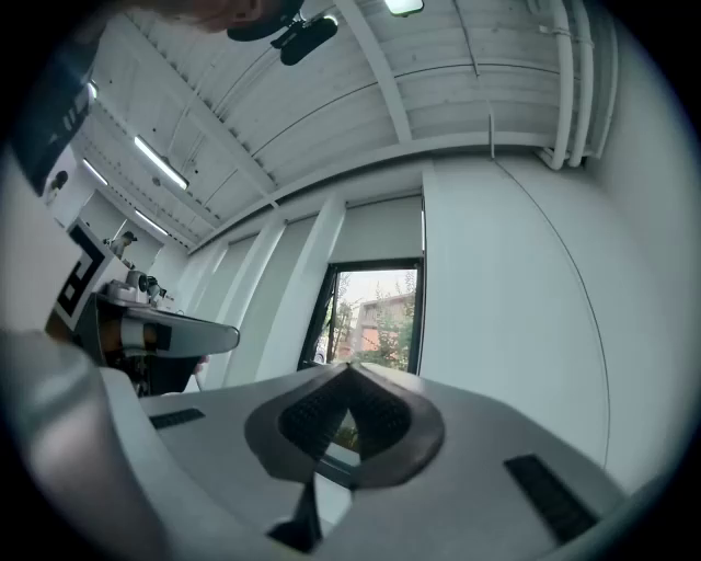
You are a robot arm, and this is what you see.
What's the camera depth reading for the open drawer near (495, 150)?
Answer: I don't see the open drawer anywhere in the frame.
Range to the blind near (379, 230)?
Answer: Its depth is about 1.24 m.
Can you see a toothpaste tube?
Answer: No.
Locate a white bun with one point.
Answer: This image doesn't seem to have a white bun in it.
